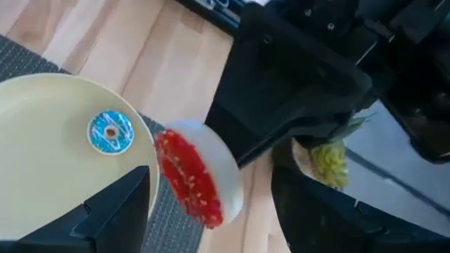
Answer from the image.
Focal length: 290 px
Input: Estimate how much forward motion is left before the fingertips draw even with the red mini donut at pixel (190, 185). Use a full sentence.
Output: The forward offset of the red mini donut at pixel (190, 185) from the gripper's fingertips along the gripper's pointing direction is 0.5 in.
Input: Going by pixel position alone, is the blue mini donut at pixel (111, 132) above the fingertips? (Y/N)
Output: Y.
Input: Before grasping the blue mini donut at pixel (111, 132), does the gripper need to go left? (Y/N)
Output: Y
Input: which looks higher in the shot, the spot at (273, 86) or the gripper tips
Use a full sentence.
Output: The spot at (273, 86) is higher in the shot.
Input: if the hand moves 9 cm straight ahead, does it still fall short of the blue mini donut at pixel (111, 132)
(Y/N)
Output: Y
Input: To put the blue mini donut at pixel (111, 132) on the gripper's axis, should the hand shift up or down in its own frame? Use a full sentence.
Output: To aim directly at the blue mini donut at pixel (111, 132), the end effector must shift, in its own frame, down.
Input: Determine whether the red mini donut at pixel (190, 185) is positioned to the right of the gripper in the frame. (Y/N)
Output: N
